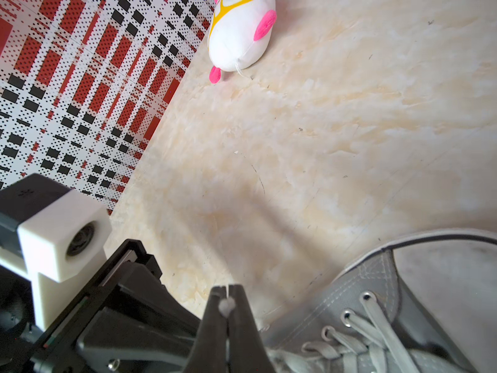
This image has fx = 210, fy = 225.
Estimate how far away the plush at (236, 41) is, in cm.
32.0
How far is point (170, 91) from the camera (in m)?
0.60
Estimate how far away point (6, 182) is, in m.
0.48
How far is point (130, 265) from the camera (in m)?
0.16
